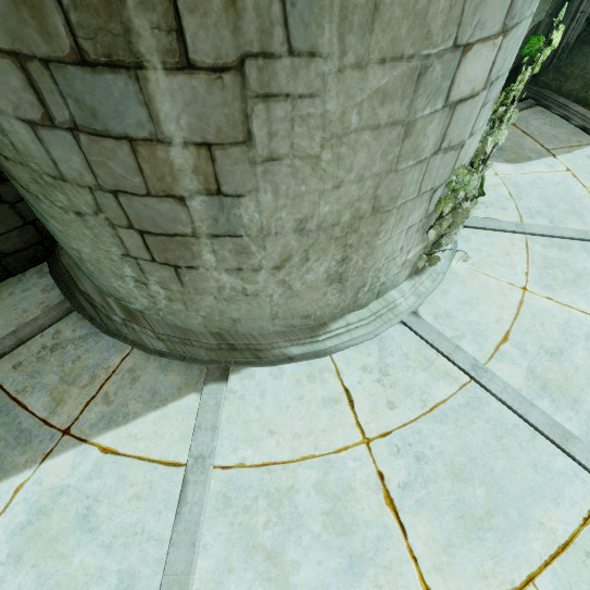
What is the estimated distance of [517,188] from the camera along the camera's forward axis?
5.79 meters

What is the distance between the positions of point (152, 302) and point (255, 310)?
110 cm

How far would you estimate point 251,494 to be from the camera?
3.15 metres

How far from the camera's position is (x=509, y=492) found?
10.2 ft

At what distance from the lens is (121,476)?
326cm

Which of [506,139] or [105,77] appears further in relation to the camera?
[506,139]

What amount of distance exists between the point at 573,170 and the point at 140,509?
27.0 ft

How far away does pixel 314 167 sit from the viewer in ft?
7.59

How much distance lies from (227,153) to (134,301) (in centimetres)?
233

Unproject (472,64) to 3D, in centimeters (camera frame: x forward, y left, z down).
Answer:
(225, -120, -155)

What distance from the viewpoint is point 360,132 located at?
2.21m

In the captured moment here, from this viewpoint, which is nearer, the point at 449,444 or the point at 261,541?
the point at 261,541

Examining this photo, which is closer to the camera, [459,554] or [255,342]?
[459,554]

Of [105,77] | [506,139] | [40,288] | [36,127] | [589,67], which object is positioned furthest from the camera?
[589,67]

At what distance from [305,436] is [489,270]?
336 cm

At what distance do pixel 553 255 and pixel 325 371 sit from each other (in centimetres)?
382

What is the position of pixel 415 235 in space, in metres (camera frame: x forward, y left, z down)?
(3.56, -1.27, -0.63)

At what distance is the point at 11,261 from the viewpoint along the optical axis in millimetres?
4541

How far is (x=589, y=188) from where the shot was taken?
5.79 meters

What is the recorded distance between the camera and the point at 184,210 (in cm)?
253

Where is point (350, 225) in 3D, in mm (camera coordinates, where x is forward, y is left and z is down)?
(2873, -469, -583)

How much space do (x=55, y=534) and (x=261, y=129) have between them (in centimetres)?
358

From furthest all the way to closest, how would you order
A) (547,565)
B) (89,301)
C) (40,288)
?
(40,288) > (89,301) > (547,565)
